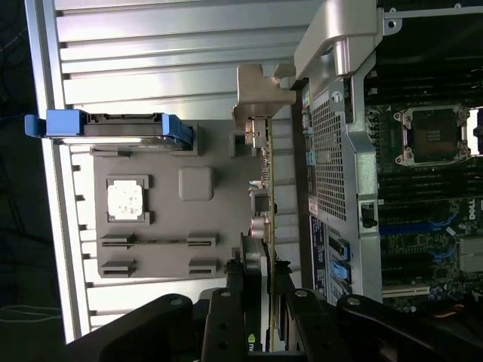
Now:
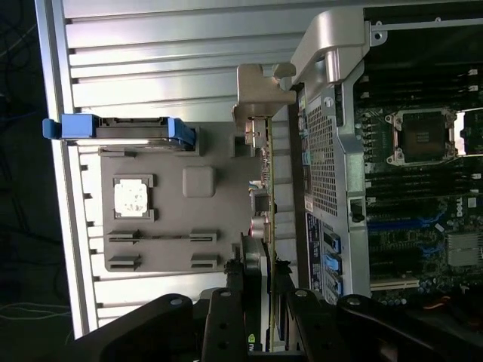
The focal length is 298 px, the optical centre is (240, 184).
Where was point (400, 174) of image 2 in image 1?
[409, 175]
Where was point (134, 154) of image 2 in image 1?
[128, 153]
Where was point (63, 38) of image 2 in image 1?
[54, 32]
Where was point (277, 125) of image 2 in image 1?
[279, 123]
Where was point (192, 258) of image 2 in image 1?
[189, 263]
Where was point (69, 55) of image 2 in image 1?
[60, 49]
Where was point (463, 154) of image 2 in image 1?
[476, 153]
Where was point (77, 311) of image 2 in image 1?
[69, 319]
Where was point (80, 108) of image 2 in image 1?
[72, 106]
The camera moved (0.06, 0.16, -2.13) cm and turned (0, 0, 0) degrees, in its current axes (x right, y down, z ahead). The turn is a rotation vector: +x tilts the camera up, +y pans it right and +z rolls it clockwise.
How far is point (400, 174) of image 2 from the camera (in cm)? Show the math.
In image 1: (409, 175)
Lens distortion: small
With the camera's turn undone = (409, 175) rotated by (0, 0, 0) degrees = (409, 175)
Disparity in x = 409 - 400 = 9 px, too small to triangulate
Depth by eye: about 39.9 cm
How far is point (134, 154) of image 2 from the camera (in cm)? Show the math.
In image 1: (128, 153)
Lens distortion: small
With the camera's turn undone = (128, 153) rotated by (0, 0, 0) degrees = (128, 153)
Disparity in x = 128 - 134 = -6 px, too small to triangulate
Depth by eye: about 39.9 cm
